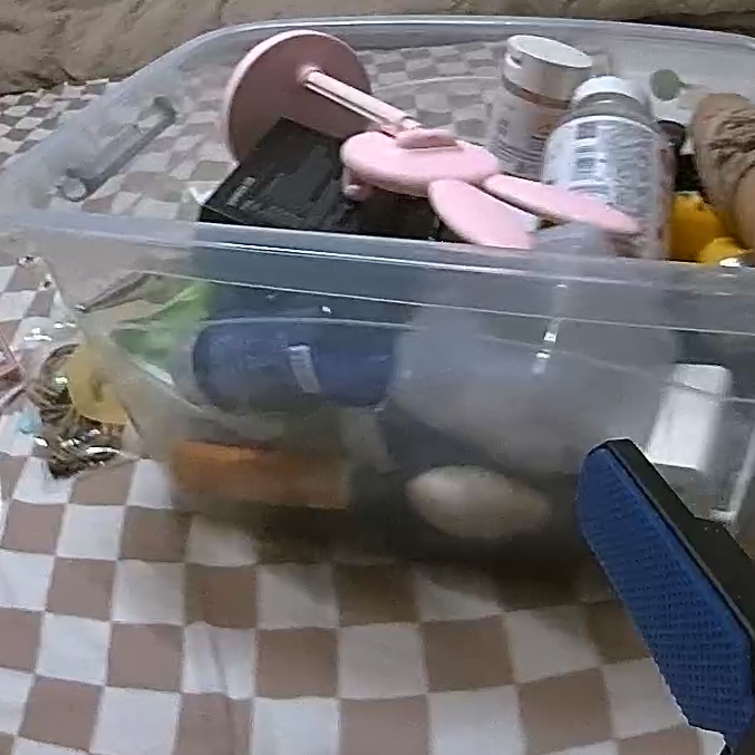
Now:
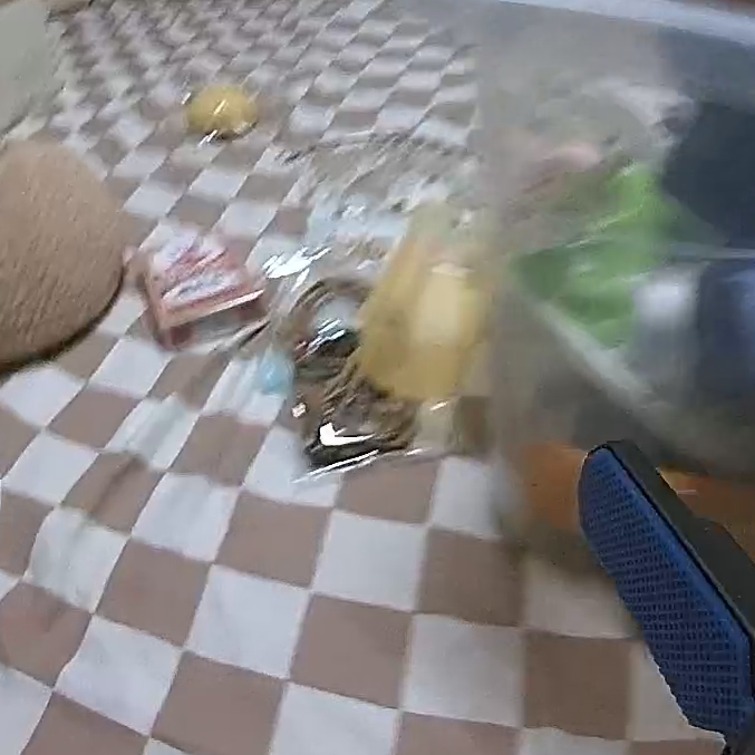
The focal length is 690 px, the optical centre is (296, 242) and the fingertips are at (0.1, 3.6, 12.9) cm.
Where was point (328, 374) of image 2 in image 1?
[60, 415]
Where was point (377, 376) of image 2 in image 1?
[87, 413]
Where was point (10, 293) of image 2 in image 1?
out of view
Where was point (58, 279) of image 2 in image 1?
out of view
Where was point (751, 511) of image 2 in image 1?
[297, 471]
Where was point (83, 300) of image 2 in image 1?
out of view
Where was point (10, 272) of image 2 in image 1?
out of view
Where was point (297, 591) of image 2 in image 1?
[48, 559]
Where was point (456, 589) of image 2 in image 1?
[142, 543]
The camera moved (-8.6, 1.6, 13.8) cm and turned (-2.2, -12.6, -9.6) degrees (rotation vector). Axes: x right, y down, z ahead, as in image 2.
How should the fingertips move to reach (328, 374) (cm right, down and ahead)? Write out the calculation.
In image 1: (60, 415)
Lens distortion: too large to triangulate
Depth ~ 30.8 cm
Right of the camera = (x - centre x) * depth / focal length = (328 - 296) * 30.8 / 690 = 1.4 cm
Down from the camera = (y - centre y) * depth / focal length = (374 - 242) * 30.8 / 690 = 5.9 cm
Offset = (right, down, depth) - fingertips = (1.4, 5.9, 30.8) - (0.1, 3.6, 12.9) = (1.3, 2.3, 17.9) cm
Between the fingers? no
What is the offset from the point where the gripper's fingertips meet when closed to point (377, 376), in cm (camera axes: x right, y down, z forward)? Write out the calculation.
In image 1: (87, 413)
Lens distortion: too large to triangulate
Depth ~ 29.1 cm
Right of the camera = (x - centre x) * depth / focal length = (377 - 296) * 29.1 / 690 = 3.4 cm
Down from the camera = (y - centre y) * depth / focal length = (376 - 242) * 29.1 / 690 = 5.7 cm
Offset = (right, down, depth) - fingertips = (3.4, 5.7, 29.1) - (0.1, 3.6, 12.9) = (3.3, 2.1, 16.2) cm
Between the fingers? no
